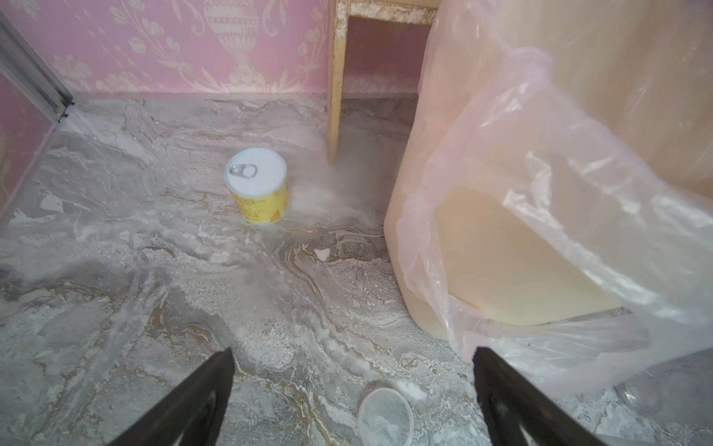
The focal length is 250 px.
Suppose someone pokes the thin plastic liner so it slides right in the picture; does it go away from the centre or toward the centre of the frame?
Away from the centre.
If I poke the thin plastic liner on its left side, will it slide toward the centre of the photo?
No.
